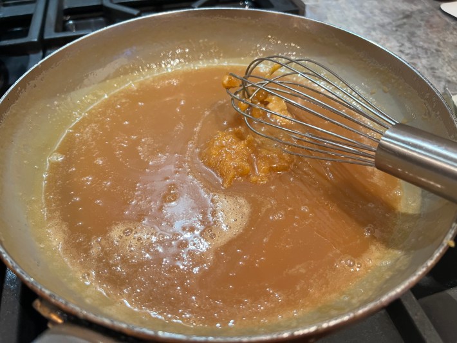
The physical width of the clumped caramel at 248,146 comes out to 5.9 cm.
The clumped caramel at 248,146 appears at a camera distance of 30.8 cm.
